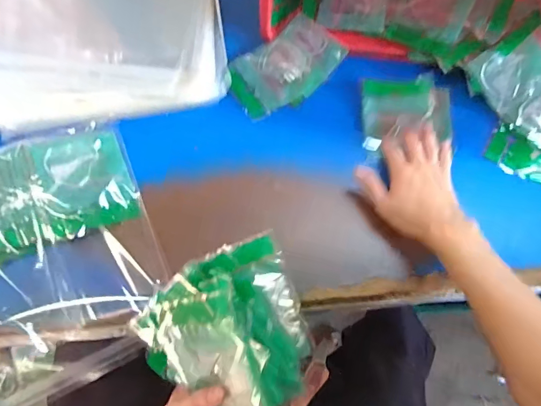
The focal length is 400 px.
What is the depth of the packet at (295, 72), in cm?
59.8
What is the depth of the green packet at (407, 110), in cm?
57.9
